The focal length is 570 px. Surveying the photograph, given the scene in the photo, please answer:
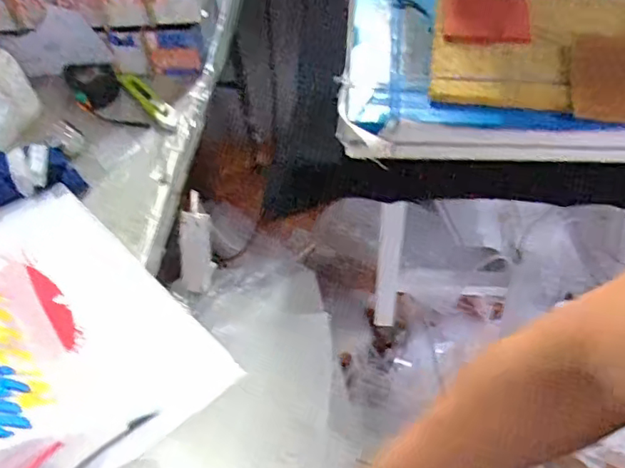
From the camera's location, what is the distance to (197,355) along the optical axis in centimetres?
64.7

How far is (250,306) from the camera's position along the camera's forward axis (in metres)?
0.933

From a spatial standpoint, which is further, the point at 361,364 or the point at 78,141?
the point at 361,364

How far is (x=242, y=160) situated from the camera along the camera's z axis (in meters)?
1.793

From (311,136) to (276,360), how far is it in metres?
0.682

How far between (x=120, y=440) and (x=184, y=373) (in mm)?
93

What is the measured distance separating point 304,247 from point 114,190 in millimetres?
824

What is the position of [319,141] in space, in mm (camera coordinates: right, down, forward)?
(18, -218, 1340)

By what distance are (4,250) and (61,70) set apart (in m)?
0.355

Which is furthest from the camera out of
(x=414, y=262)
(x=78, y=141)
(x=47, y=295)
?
(x=414, y=262)

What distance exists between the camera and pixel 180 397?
0.599 meters

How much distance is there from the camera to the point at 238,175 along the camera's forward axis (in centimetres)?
182.8

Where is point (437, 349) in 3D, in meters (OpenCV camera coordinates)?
(0.319, 0.296, 1.457)

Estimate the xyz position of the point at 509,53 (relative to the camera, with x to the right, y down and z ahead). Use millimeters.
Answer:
(210, -191, 604)

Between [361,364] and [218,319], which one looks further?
[361,364]

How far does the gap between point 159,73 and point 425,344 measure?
0.933m

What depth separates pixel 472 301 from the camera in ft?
4.784

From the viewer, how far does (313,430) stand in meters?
0.758

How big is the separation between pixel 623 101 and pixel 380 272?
91.5cm

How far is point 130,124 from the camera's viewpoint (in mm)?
877

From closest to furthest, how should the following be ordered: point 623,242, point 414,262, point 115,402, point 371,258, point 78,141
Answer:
point 115,402
point 78,141
point 623,242
point 414,262
point 371,258

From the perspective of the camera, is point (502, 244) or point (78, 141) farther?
point (502, 244)

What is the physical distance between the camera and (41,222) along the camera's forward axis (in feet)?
2.372
